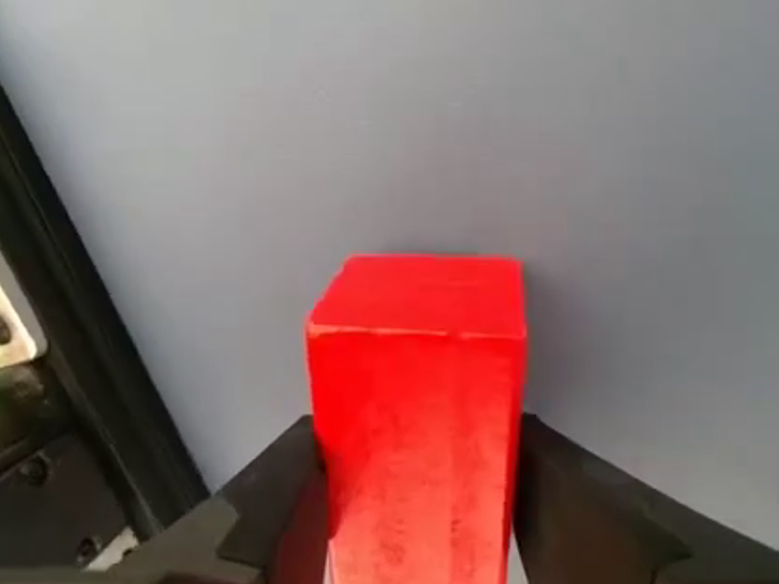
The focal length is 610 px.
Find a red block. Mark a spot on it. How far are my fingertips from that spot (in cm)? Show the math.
Where the fingertips would meet: pixel (419, 443), depth ≈ 11.0 cm
Red block: pixel (415, 331), depth ≈ 7.8 cm
Ahead = object depth − fingertip depth = 7.8 − 11.0 = -3.2 cm
Right of the fingertips ≈ -0.3 cm
Down from the fingertips ≈ -2.0 cm
Straight-line distance = √(ahead² + right² + down²) = √((-3.2)² + (-0.3)² + (-2.0)²) = 3.8 cm
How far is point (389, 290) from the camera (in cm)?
9.2
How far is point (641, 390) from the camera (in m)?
0.100
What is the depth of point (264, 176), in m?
0.112
